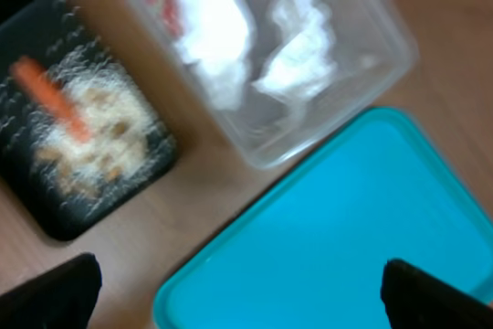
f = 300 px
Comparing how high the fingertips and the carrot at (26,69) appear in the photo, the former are lower.
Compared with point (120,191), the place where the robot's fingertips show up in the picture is lower.
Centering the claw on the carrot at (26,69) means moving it 25.1 cm to the left and 2.2 cm up.
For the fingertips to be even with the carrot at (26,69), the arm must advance 28.4 cm.
